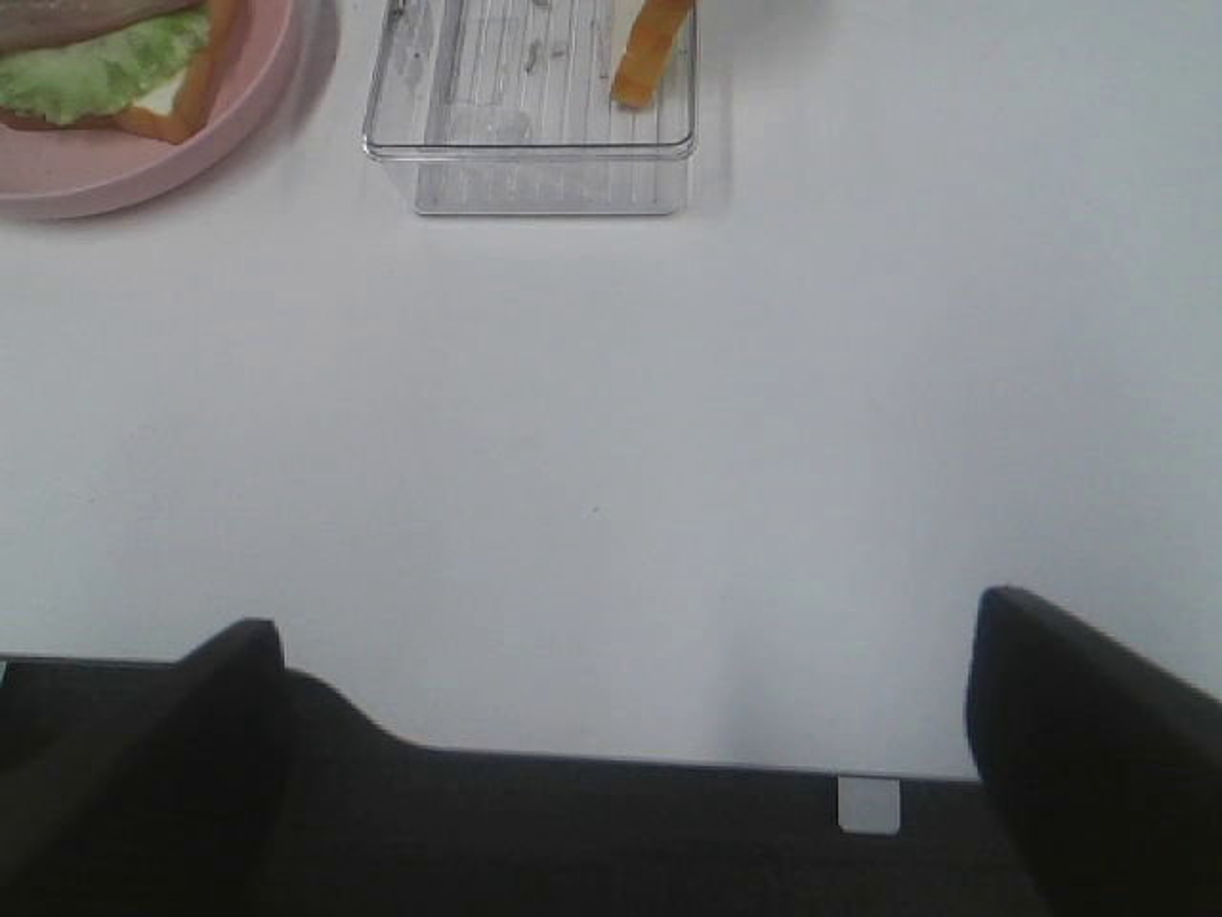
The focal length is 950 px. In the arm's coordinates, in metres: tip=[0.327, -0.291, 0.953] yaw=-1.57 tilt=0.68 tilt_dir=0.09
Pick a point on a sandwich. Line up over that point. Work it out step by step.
Sandwich: pixel (121, 65)
Going straight down, the gripper lands at: (638, 708)
Gap right in the image ≈ -0.223 m
Gap up in the image ≈ 0.267 m
Image right, in the arm's axes = (cos(yaw), sin(yaw)) = (cos(-1.57), sin(-1.57)) = (0.001, -1.000)
Image up, in the arm's axes = (-sin(yaw), cos(yaw)) = (1.000, 0.001)
Move = gap right · image right + gap up · image up = -0.223 · (0.001, -1.000) + 0.267 · (1.000, 0.001) = (0.267, 0.223) m
New position = tip + move = (0.327, -0.291) + (0.267, 0.223) = (0.594, -0.068) m
Distance to move = √(0.267² + 0.223²) = 0.348 m
Lined up before moving (within 0.02 m)? 0.348 ≥ 0.02, so no
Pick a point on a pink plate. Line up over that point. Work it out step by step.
Pink plate: pixel (58, 172)
Going straight down, the gripper lands at: (638, 708)
Gap right in the image ≈ -0.259 m
Gap up in the image ≈ 0.230 m
Image right, in the arm's axes = (cos(yaw), sin(yaw)) = (cos(-1.57), sin(-1.57)) = (0.001, -1.000)
Image up, in the arm's axes = (-sin(yaw), cos(yaw)) = (1.000, 0.001)
Move = gap right · image right + gap up · image up = -0.259 · (0.001, -1.000) + 0.230 · (1.000, 0.001) = (0.230, 0.259) m
New position = tip + move = (0.327, -0.291) + (0.230, 0.259) = (0.557, -0.032) m
Distance to move = √(0.230² + 0.259²) = 0.346 m
Lined up before moving (within 0.02 m)? 0.346 ≥ 0.02, so no
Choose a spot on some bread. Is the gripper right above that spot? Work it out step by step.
Bread: pixel (652, 42)
Going straight down, the gripper lands at: (638, 708)
Gap right in the image ≈ 0.007 m
Gap up in the image ≈ 0.265 m
Image right, in the arm's axes = (cos(yaw), sin(yaw)) = (cos(-1.57), sin(-1.57)) = (0.001, -1.000)
Image up, in the arm's axes = (-sin(yaw), cos(yaw)) = (1.000, 0.001)
Move = gap right · image right + gap up · image up = 0.007 · (0.001, -1.000) + 0.265 · (1.000, 0.001) = (0.265, -0.007) m
New position = tip + move = (0.327, -0.291) + (0.265, -0.007) = (0.592, -0.298) m
Distance to move = √(0.265² + (-0.007)²) = 0.265 m
Lined up (within 0.02 m)? 0.265 ≥ 0.02, so no
